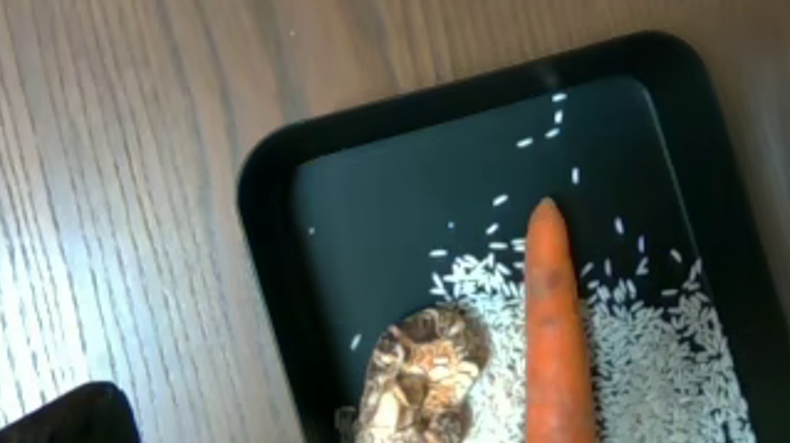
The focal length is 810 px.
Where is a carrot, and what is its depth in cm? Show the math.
Location: (558, 399)
Edges: (528, 378), (590, 378)
Size in pixels = 590 − 528 = 62 px
Real size ≈ 2.5 cm
Distance = focal length × real size ÷ size in pixels = 810 × 2.5 ÷ 62 = 32.7 cm
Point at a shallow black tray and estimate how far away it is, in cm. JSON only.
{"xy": [372, 184], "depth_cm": 32.4}
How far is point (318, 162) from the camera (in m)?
0.320
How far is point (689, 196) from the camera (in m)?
0.351
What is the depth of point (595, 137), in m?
0.347
